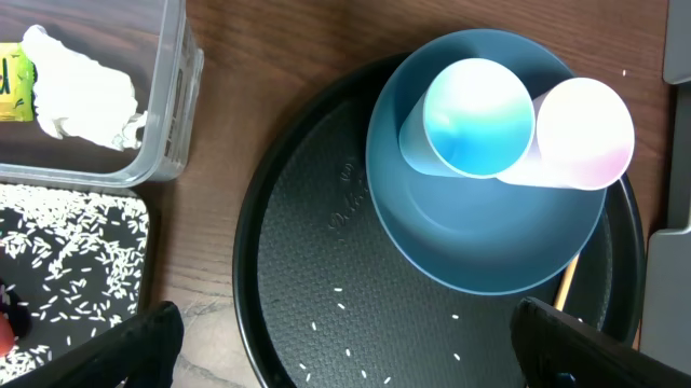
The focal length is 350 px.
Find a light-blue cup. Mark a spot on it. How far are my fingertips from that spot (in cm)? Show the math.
Where the fingertips would meet: at (344, 318), depth ≈ 9.5 cm
Light-blue cup: at (469, 124), depth ≈ 26.7 cm
Ahead = object depth - fingertip depth = 26.7 - 9.5 = 17.2 cm
Right of the fingertips ≈ 9.3 cm
Down from the fingertips ≈ -8.8 cm
Total distance = √(ahead² + right² + down²) = √(17.2² + 9.3² + (-8.8)²) = 21.4 cm
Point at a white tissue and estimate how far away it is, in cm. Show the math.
Position in the image: (84, 102)
Edge pixels: (55, 137), (97, 62)
Size in pixels = √((97 - 55)² + (137 - 62)²) = 86 px
Actual size ≈ 5.9 cm
Depth = focal length · actual size / size in pixels = 350 · 5.9 / 86 = 24.0 cm
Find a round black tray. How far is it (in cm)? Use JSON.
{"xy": [315, 248], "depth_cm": 28.2}
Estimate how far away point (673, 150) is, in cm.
34.2
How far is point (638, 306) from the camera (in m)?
0.315
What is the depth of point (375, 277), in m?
0.290
